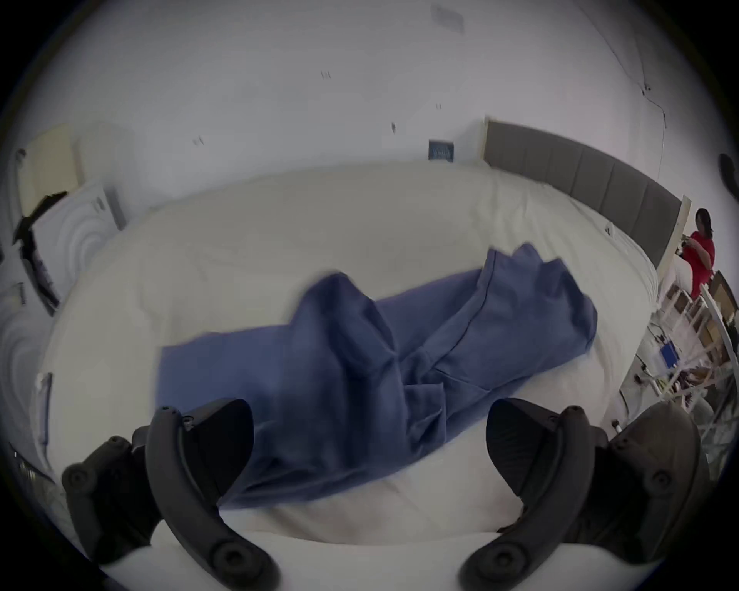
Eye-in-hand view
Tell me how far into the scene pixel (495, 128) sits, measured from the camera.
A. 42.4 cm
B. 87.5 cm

B

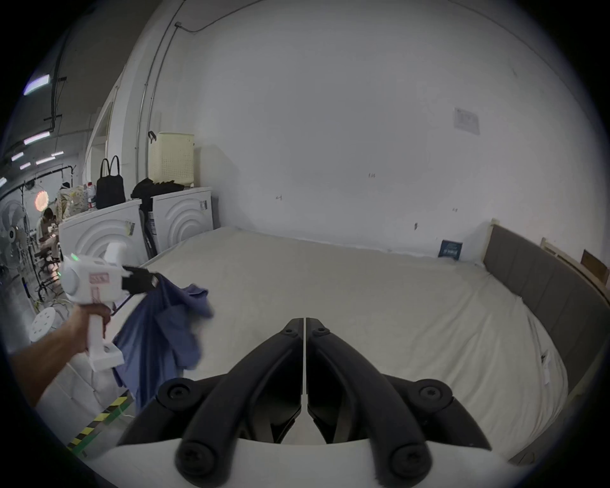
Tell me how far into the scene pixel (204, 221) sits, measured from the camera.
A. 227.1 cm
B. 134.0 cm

B

